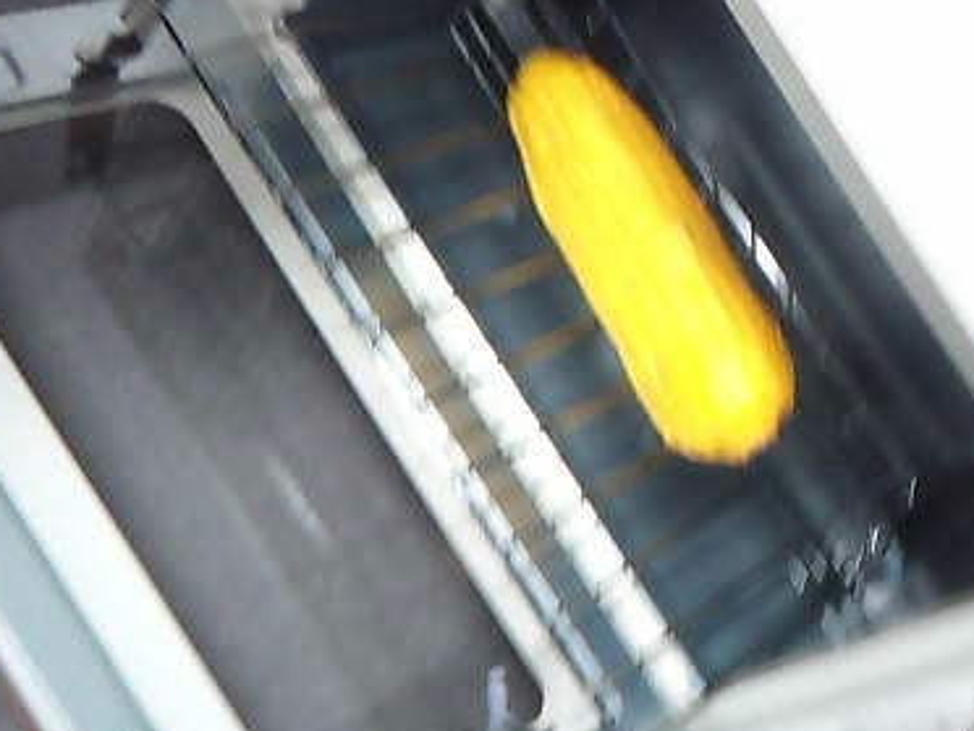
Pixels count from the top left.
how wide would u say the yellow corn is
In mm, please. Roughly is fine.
~45 mm
